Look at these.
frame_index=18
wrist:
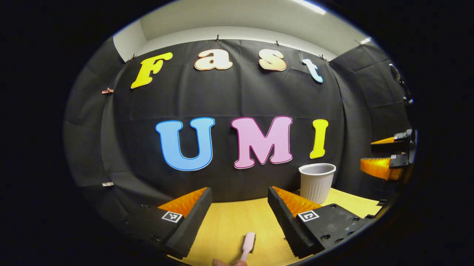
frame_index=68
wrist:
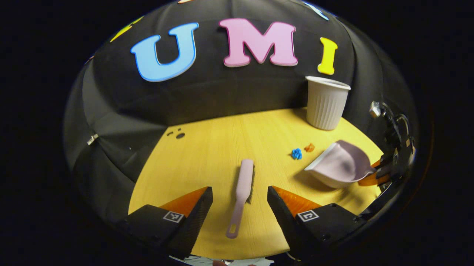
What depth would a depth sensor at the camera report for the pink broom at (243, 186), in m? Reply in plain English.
Roughly 0.267 meters.
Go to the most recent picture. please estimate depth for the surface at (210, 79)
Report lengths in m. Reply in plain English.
0.465 meters, roughly.
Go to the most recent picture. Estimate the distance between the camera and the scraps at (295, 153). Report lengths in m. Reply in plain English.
The scraps at (295, 153) sit about 0.366 meters away.
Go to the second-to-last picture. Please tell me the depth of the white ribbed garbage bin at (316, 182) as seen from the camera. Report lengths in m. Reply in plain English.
I'd estimate 0.486 meters.
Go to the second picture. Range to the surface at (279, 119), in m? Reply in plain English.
The camera is 0.611 meters from the surface at (279, 119).
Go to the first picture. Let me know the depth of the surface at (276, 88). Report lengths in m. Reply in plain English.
Roughly 0.656 meters.
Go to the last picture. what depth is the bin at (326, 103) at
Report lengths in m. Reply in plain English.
0.401 meters from the camera.
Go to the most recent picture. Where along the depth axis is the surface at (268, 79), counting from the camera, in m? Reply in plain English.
0.495 meters.
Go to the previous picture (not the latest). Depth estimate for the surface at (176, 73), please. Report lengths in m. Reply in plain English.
I'd say 0.586 meters.
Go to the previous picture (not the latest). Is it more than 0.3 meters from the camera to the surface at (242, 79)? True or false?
True
